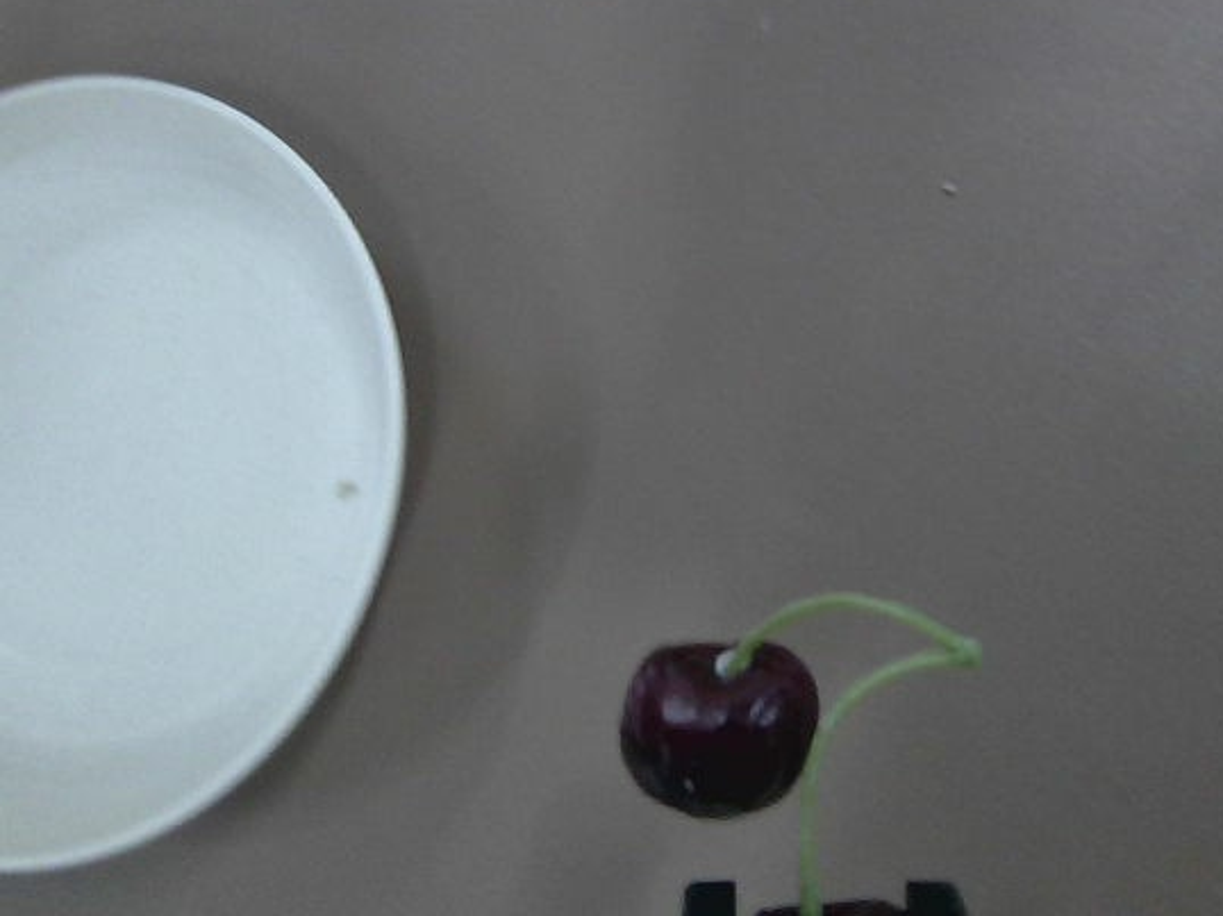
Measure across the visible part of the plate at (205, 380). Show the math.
True span ≈ 17.9 cm
Edges: (202, 96), (202, 810)
Span in pixels = 810 - 96 = 714 px
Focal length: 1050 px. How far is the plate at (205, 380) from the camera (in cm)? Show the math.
Depth = focal length * true span / span in pixels = 1050 * 17.9 / 714 = 26.3 cm
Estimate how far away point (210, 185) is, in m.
0.293
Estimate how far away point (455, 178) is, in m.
0.293
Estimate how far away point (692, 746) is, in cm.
15.7
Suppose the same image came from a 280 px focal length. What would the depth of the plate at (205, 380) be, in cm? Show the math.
Depth = focal length * true span / span in pixels = 280 * 17.9 / 714 = 7.0 cm
